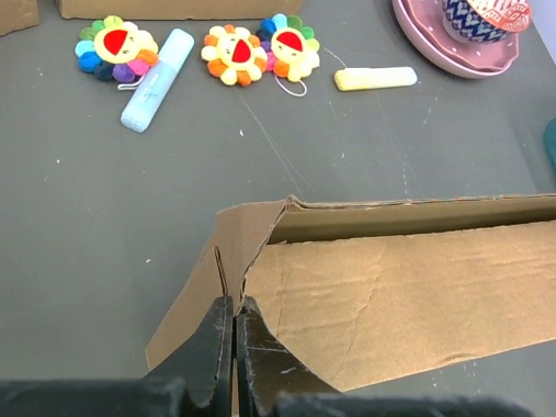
(1) How wide should I open the fingers to get around the flower toy at (235, 55)?
Solution: Somewhere near 2.6 inches.
(2) The cardboard at (150, 4) or the box at (376, 291): which one is farther away from the camera?
Solution: Probably the cardboard.
